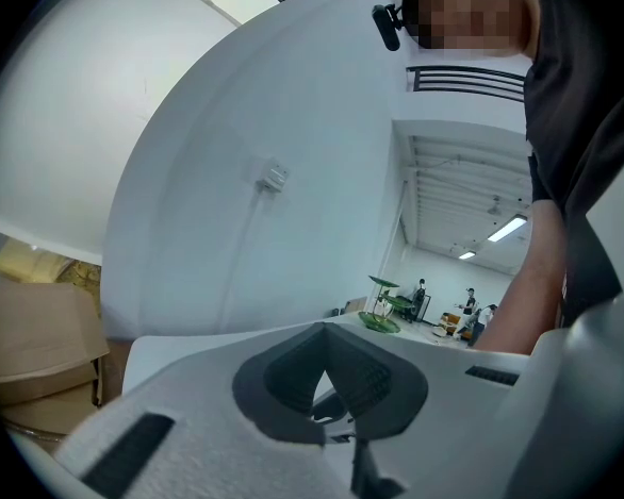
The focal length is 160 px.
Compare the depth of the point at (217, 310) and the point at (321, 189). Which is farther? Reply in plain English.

The point at (321, 189), it's more distant.

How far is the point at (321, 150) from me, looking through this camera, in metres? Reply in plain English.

Maybe 0.644 metres.

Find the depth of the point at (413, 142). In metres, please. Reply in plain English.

The point at (413, 142) sits about 1.486 metres away.

